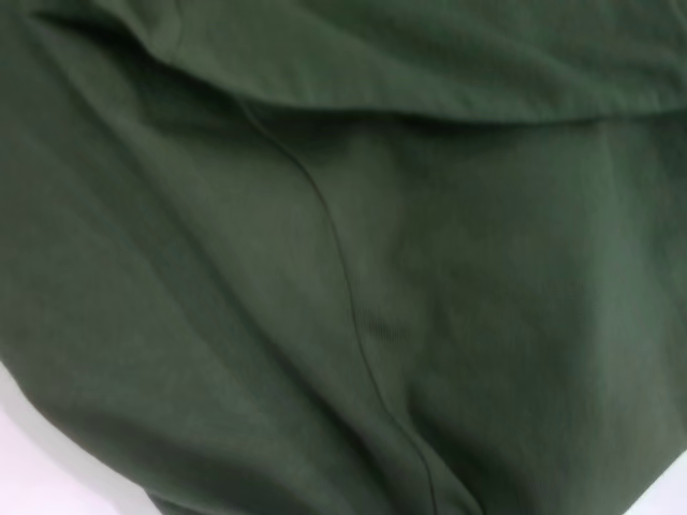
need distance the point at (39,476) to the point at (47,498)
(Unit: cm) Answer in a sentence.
Measured point to point, the point at (39,476) and the point at (47,498) are 0.6 cm apart.

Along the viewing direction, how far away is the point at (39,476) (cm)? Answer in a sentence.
The distance from the camera to the point at (39,476) is 17.1 cm.

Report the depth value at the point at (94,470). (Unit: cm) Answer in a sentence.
Seen from the camera, the point at (94,470) lies at a depth of 17.5 cm.

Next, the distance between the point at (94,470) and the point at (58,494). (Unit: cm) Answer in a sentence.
The Euclidean distance from the point at (94,470) to the point at (58,494) measures 1.0 cm.

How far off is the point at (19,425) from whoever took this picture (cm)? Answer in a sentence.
The point at (19,425) lies at roughly 17.0 cm from the camera.

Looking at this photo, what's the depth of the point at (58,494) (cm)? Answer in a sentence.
The depth of the point at (58,494) is 17.2 cm.

